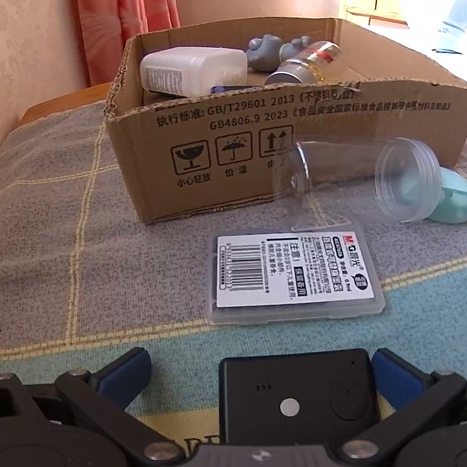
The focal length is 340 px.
Prompt: The barcode label @ [276, 268] is how far from the cardboard box @ [177, 159], in inches?
Response: 3.1

Prompt: Tell me the actual length of the barcode label @ [276, 268]. Measure in inches.
Response: 3.0

Prompt: Looking at this photo, what's the depth of the white bottle @ [187, 71], in inches?
Response: 9.4

